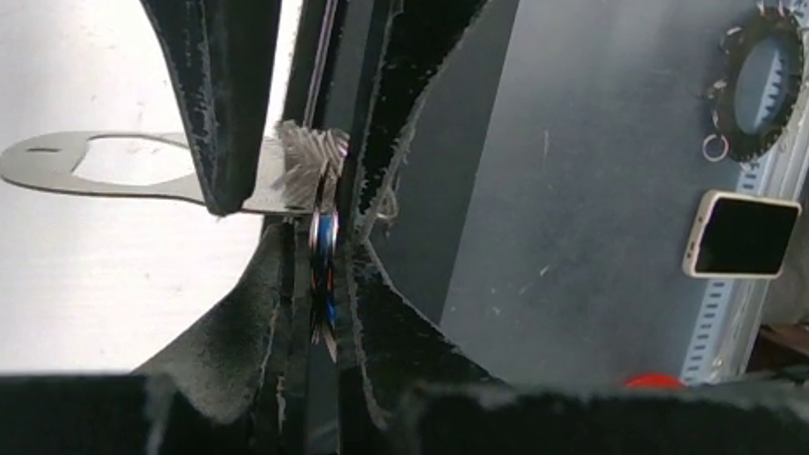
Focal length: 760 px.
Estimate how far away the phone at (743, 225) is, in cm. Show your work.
Real size: about 7.7 cm
Edges: (735, 276), (748, 197)
Apparent size = sqrt((748 - 735)^2 + (276 - 197)^2) = 80 px
Distance from the camera = focal length * real size / apparent size = 760 * 7.7 / 80 = 73.2 cm
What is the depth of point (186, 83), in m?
0.105
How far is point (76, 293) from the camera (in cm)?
38.7
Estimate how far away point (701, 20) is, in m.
0.610
